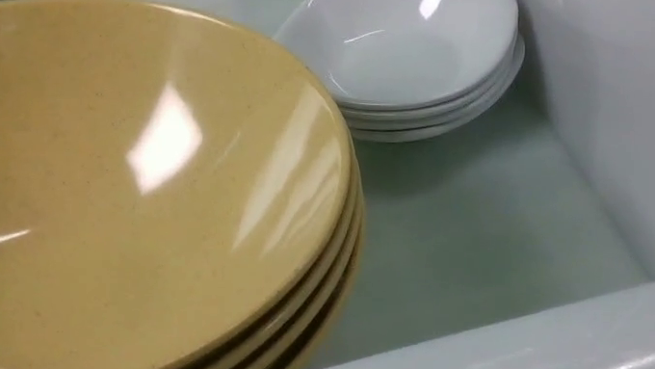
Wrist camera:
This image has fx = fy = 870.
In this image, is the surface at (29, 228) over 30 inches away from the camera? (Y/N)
N
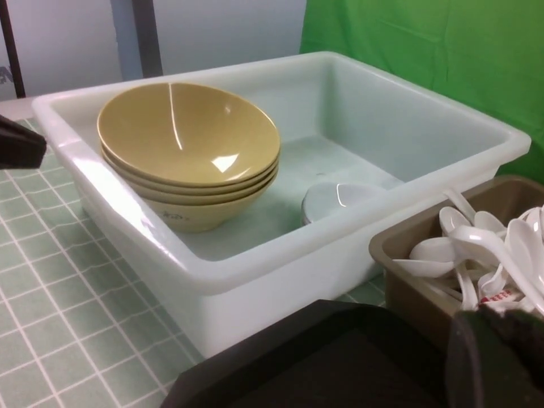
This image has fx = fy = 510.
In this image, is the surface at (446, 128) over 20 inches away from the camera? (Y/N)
Y
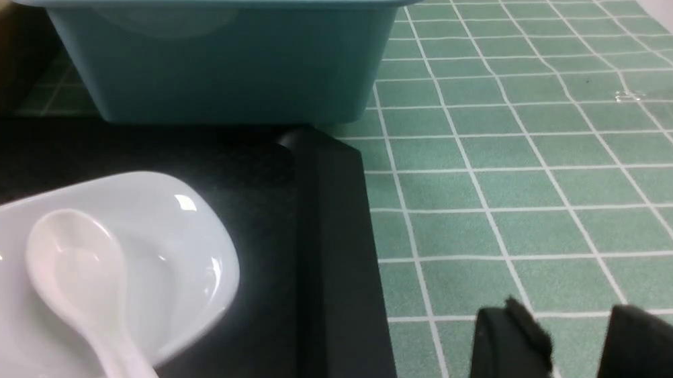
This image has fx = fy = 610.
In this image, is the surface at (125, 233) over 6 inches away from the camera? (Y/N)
Y
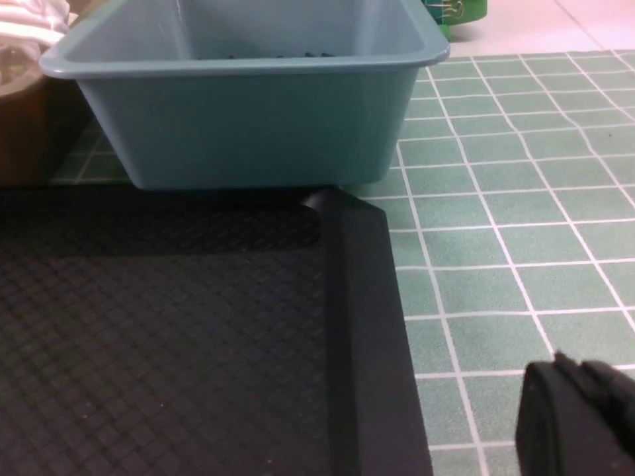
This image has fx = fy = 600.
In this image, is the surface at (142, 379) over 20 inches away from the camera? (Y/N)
N
